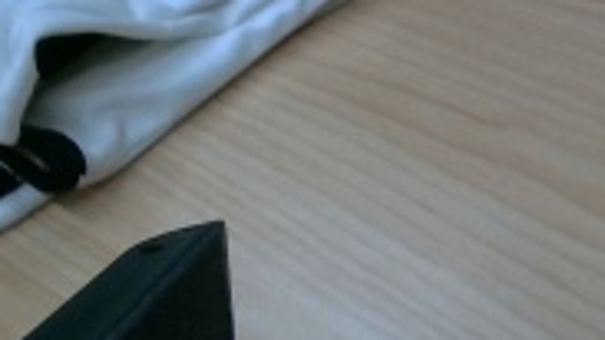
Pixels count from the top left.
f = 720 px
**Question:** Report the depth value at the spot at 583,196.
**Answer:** 7.6in

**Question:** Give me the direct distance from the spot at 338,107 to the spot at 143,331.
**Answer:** 6.4in

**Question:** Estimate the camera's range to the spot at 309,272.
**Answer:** 7.3in

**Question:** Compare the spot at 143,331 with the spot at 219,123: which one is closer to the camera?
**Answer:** the spot at 143,331

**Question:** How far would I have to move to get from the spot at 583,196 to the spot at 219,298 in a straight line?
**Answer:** 5.2in

